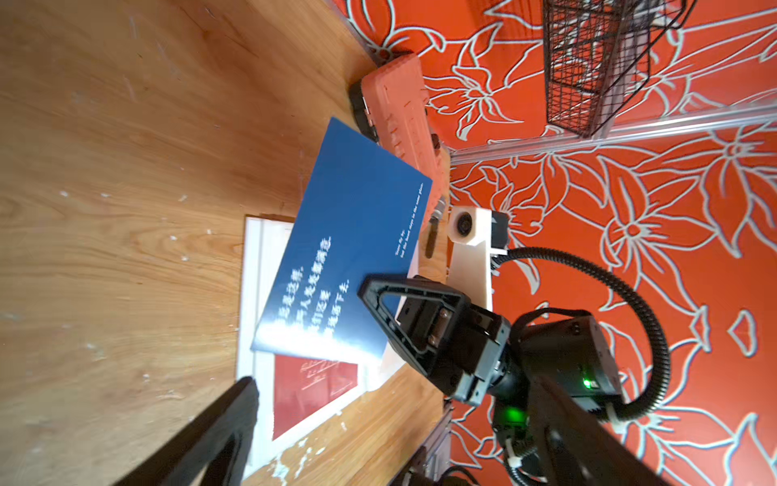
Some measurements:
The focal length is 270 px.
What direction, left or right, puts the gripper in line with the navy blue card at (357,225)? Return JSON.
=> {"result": "left"}
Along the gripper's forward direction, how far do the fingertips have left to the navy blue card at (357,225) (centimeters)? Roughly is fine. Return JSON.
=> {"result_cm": 12}
